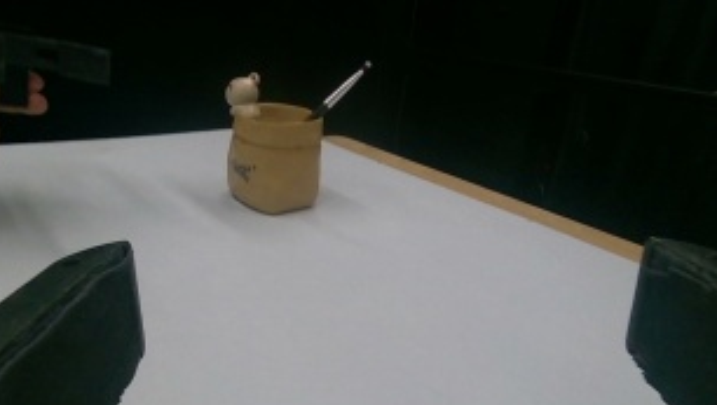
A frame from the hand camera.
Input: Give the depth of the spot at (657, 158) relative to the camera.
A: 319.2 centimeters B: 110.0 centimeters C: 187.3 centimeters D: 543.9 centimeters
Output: C
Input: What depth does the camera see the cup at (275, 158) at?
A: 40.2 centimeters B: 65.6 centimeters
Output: A
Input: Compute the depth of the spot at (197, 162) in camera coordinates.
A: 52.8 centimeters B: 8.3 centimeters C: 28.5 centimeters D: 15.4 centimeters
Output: A
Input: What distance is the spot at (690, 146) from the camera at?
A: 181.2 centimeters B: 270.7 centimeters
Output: A
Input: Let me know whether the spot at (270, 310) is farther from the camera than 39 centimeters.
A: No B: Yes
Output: A
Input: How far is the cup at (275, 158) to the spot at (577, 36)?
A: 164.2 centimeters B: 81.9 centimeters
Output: A
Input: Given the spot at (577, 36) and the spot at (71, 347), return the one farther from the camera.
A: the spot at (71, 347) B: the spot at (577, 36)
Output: B
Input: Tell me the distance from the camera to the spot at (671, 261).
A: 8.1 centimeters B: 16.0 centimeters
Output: A
